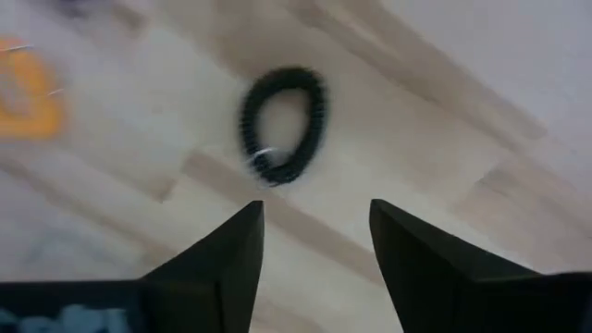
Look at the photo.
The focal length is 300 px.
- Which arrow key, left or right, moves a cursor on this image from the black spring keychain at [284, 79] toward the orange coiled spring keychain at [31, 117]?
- Left.
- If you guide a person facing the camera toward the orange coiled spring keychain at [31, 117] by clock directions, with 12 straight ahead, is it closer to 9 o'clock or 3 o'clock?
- 3 o'clock.
